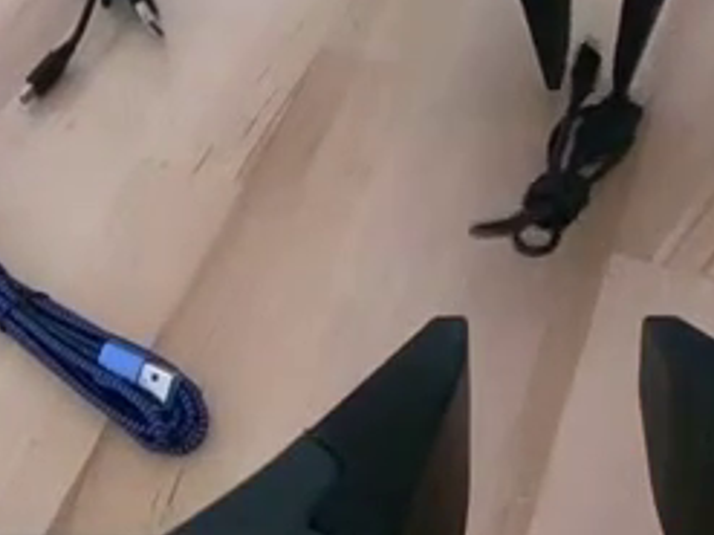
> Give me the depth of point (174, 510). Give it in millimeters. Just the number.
310
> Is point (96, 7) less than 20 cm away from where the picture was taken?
No
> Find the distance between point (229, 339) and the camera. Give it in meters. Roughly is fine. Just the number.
0.34
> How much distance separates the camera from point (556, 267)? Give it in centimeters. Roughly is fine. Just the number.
34
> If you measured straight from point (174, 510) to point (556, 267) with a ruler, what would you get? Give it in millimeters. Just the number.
152
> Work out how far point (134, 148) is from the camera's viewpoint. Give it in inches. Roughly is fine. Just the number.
15
